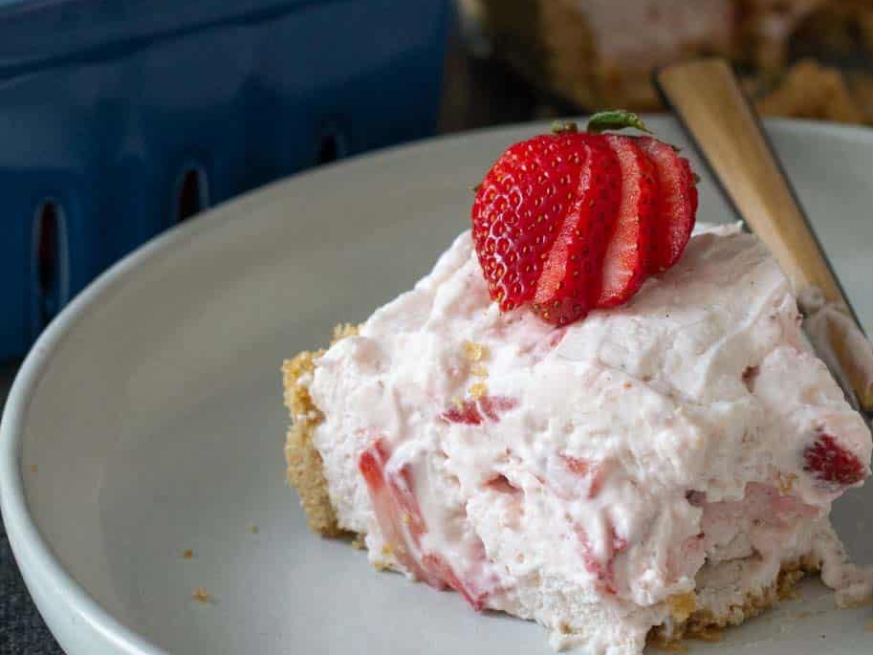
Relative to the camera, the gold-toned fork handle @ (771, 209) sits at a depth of 61.4 centimetres.
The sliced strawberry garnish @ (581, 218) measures 4.0 centimetres across.
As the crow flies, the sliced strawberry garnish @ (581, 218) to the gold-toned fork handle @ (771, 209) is 8.8 centimetres.
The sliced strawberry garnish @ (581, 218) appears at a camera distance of 53.4 centimetres.
